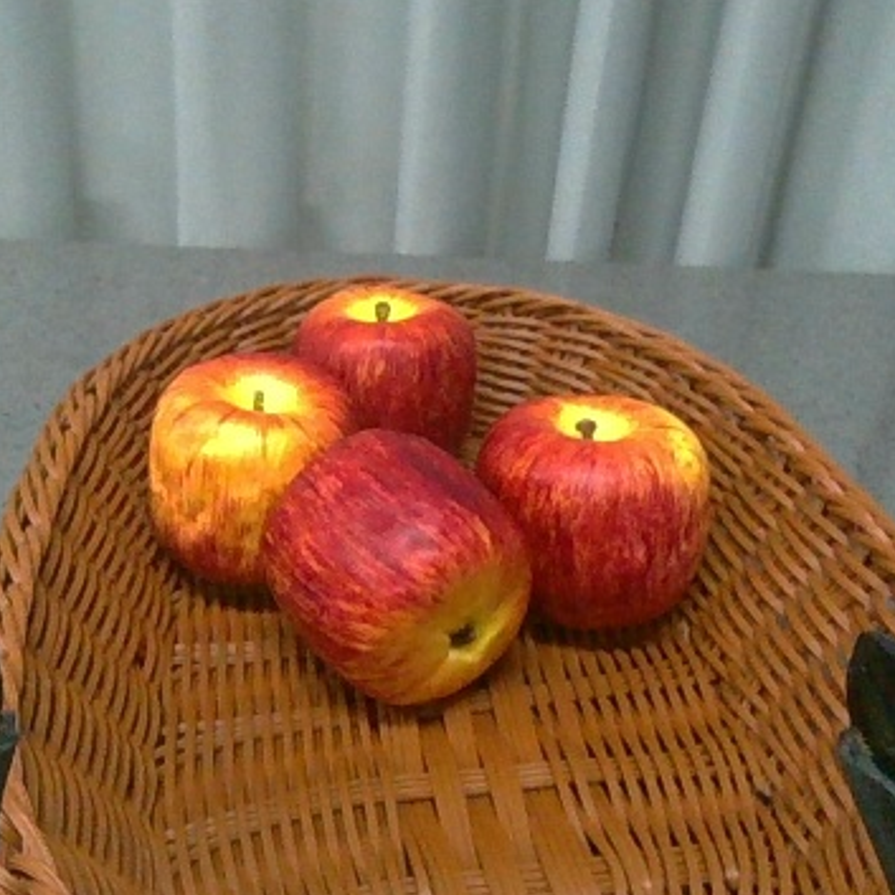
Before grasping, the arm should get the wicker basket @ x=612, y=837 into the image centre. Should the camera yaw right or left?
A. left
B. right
B. right
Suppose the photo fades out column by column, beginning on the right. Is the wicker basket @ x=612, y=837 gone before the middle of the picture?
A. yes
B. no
A. yes
